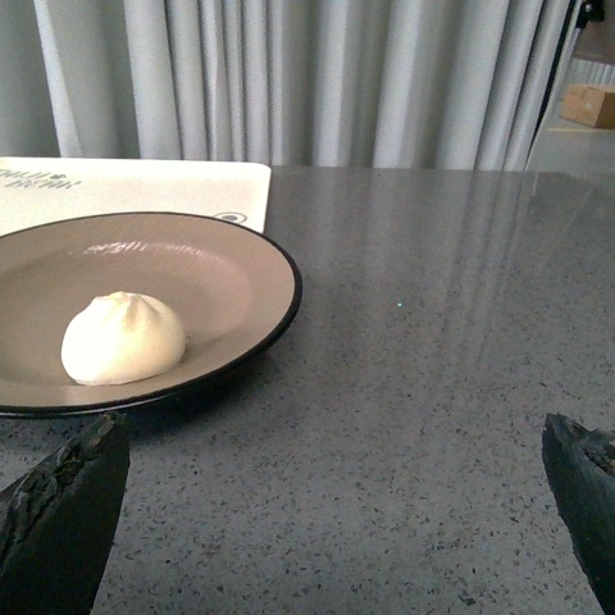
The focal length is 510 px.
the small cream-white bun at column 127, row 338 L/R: Left.
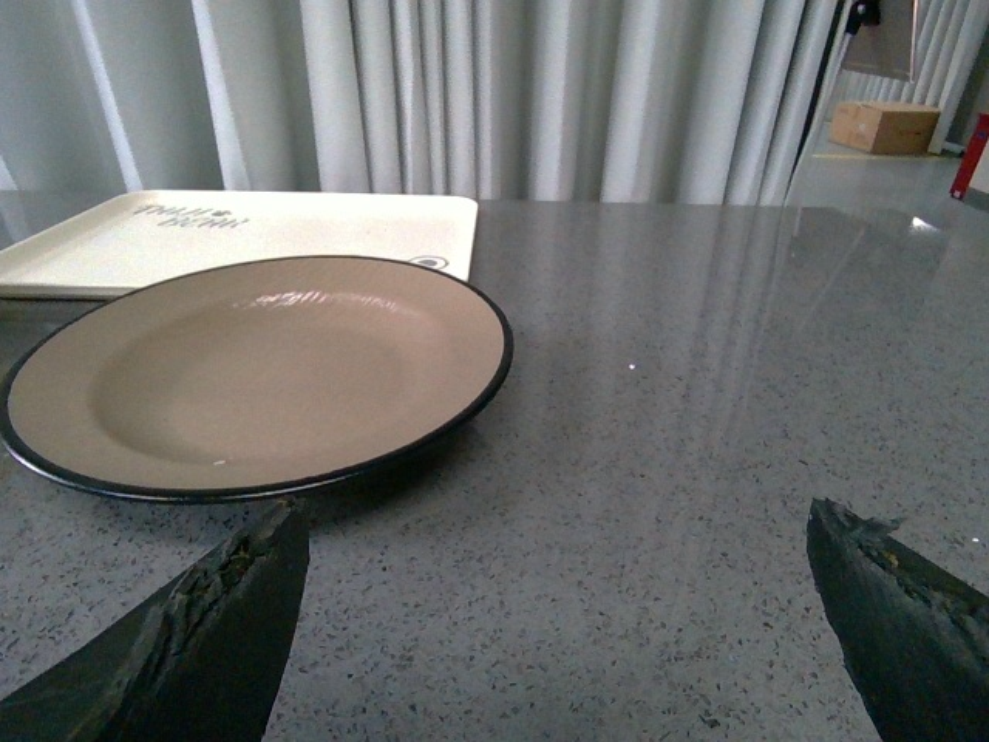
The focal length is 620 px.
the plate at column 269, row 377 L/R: Left.
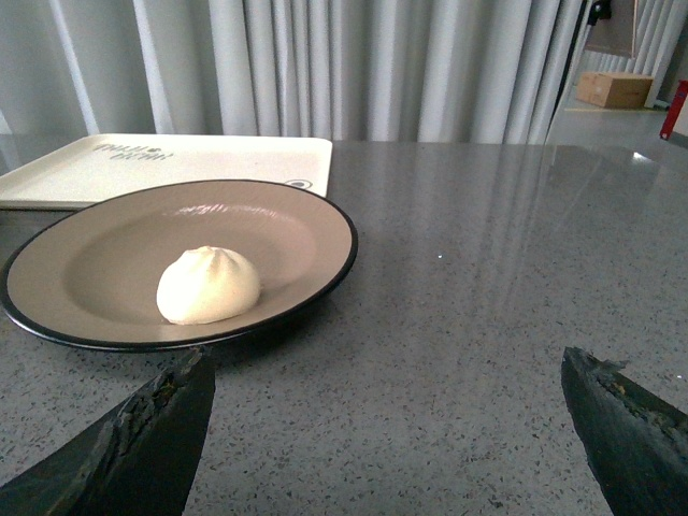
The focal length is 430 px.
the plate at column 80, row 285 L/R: Left.
